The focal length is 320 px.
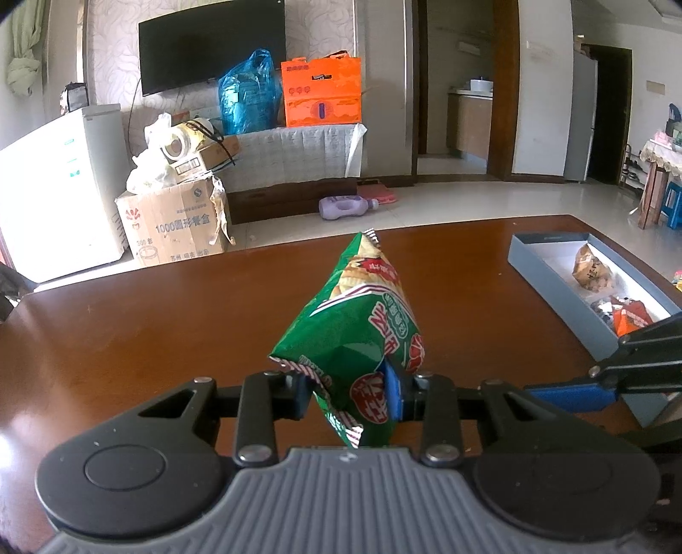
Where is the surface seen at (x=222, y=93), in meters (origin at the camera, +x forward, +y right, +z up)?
(1.397, -0.684, 1.026)

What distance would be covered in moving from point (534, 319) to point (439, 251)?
0.168 meters

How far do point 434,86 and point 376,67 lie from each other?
68.10 inches

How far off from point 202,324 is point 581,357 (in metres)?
0.395

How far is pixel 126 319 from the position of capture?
0.317 m

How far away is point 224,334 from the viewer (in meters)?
0.300

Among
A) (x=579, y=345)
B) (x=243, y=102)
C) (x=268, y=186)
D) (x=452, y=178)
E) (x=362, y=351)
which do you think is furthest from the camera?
(x=452, y=178)

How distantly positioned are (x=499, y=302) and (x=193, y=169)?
4.148ft

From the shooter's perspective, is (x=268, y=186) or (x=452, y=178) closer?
(x=268, y=186)

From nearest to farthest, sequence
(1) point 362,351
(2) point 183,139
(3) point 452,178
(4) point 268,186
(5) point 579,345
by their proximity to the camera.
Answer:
1. (1) point 362,351
2. (5) point 579,345
3. (2) point 183,139
4. (4) point 268,186
5. (3) point 452,178

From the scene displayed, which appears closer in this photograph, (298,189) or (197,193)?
(197,193)

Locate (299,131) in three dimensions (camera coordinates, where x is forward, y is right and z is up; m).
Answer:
(1.498, -0.254, 0.781)

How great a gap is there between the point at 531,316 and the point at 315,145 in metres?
1.514

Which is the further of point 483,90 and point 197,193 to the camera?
point 483,90

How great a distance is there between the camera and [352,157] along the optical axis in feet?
5.302

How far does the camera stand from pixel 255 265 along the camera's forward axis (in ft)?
1.345

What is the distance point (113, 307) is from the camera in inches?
13.23

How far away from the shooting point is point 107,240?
4.208 feet

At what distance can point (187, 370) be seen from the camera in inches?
10.17

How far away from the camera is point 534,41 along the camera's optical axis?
1794 mm

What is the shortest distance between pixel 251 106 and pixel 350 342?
1.672 meters

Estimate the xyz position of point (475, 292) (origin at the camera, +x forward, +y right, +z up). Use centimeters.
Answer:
(34.6, 14.6, -1.1)

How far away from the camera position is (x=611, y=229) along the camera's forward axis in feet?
5.616
